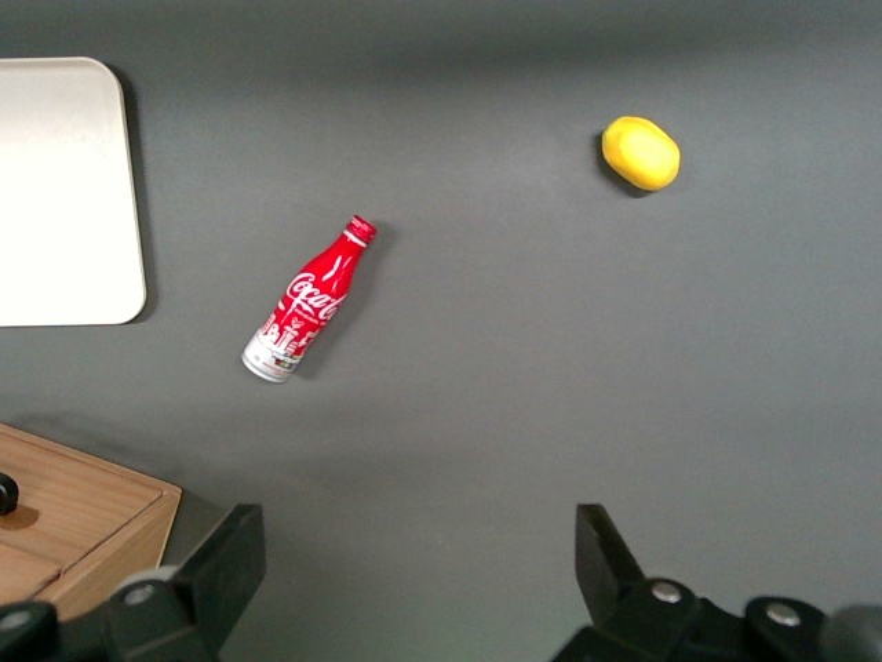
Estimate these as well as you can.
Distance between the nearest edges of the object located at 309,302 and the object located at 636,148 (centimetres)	23.1 cm
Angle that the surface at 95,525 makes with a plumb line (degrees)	0°
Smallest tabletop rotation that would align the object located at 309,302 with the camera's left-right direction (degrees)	53°
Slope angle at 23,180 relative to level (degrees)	0°
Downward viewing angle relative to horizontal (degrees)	80°
